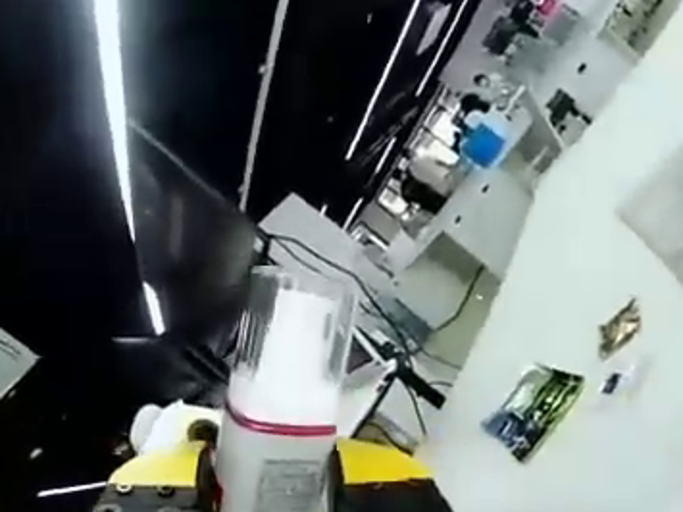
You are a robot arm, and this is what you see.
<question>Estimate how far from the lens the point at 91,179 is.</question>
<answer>227.1 cm.</answer>
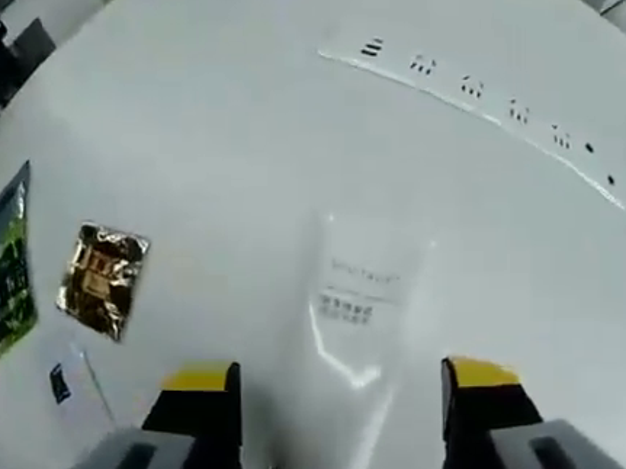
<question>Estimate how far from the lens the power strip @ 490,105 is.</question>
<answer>18.4 cm.</answer>
